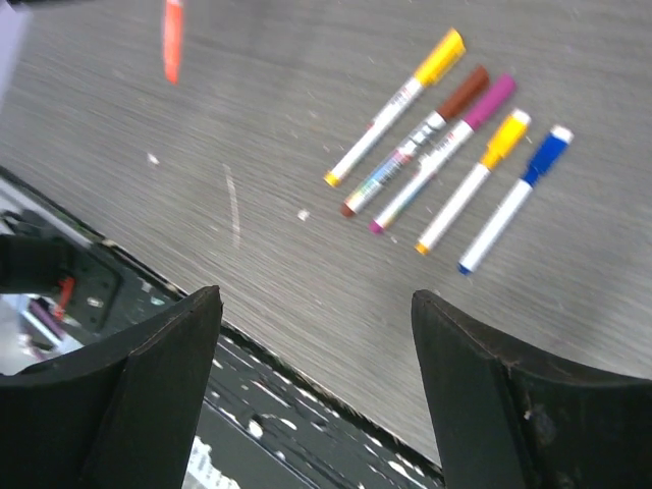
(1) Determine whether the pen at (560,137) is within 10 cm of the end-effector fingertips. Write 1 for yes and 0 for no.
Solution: 0
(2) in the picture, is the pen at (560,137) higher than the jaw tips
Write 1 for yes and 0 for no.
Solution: 1
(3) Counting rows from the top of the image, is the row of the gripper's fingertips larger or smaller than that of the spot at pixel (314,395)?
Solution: smaller
